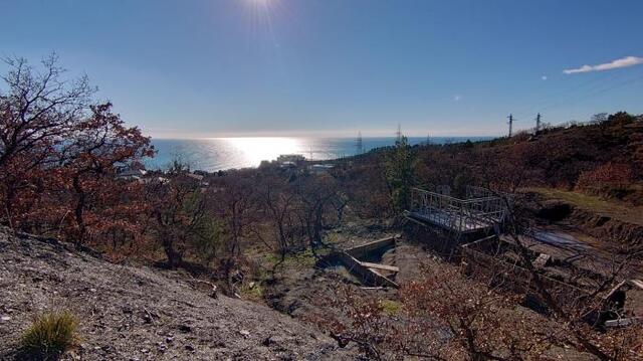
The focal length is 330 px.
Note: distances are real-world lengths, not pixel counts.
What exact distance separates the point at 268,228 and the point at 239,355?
2178cm

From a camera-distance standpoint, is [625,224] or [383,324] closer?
[383,324]

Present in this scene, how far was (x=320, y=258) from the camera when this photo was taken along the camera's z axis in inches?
730

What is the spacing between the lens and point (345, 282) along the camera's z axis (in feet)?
49.3

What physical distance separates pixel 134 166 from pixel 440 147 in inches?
1453

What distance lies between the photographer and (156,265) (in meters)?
12.0

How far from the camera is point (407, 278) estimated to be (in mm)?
14461

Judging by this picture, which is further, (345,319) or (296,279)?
(296,279)

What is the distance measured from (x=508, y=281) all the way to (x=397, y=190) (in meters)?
12.7

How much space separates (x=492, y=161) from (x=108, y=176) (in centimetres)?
2671

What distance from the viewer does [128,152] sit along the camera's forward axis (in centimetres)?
1116

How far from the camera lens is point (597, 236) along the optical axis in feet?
48.5

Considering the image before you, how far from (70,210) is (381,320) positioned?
9.91 metres

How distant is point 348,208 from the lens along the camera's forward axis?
30172mm

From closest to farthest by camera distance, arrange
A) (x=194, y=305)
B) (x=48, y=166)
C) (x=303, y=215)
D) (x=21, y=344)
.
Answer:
(x=21, y=344), (x=194, y=305), (x=48, y=166), (x=303, y=215)

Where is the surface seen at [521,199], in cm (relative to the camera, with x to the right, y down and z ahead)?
(1005, 96, 1653)

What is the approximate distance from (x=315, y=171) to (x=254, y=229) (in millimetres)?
26214

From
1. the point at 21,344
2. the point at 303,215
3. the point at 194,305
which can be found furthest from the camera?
the point at 303,215

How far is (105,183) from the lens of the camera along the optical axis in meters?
11.2

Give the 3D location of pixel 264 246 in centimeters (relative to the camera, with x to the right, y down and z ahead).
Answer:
(-395, 462, 2295)

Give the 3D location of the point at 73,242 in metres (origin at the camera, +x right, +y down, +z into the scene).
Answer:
(-6.93, 1.74, 9.23)

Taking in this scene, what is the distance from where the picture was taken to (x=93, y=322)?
4812mm

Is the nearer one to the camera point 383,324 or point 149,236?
point 383,324
